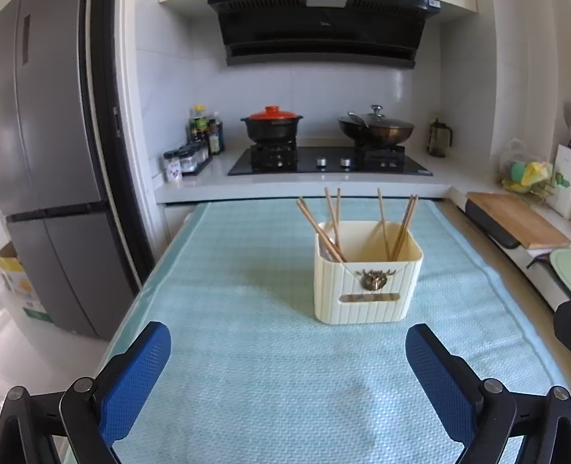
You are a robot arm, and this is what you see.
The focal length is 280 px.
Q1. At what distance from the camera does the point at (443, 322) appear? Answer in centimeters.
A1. The depth is 42 centimetres.

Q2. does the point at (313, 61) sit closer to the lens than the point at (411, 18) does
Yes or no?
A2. no

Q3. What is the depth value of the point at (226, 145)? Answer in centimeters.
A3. 137 centimetres.

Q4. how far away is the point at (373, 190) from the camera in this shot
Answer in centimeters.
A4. Its depth is about 87 centimetres.

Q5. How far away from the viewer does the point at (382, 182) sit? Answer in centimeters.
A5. Roughly 87 centimetres from the viewpoint.

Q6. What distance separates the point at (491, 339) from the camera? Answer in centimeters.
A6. Around 36 centimetres.

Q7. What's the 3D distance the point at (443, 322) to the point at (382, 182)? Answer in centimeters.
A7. ~56 centimetres

